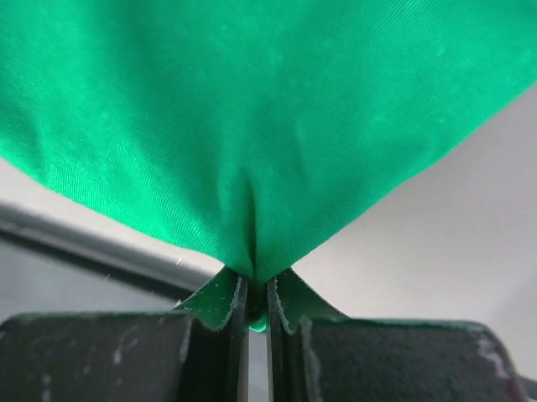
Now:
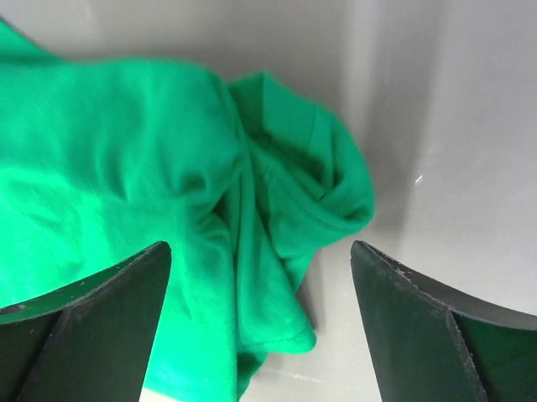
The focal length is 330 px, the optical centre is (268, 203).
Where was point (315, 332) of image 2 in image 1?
out of view
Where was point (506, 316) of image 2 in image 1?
on the gripper
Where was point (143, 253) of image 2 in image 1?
on the gripper
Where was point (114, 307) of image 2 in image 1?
on the gripper
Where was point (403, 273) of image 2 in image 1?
on the gripper
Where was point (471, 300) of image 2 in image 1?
on the gripper
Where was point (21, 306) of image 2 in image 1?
on the gripper
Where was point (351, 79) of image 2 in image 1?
out of view
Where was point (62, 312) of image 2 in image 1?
on the gripper
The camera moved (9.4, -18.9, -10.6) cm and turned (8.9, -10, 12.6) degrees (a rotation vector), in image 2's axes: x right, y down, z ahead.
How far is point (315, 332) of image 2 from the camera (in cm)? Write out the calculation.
In image 1: out of view, so can't triangulate
Depth by eye ≈ 19.7 cm
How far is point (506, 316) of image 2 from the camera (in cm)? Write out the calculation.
In image 1: it moves with the camera, so can't triangulate
Depth by eye ≈ 6.8 cm
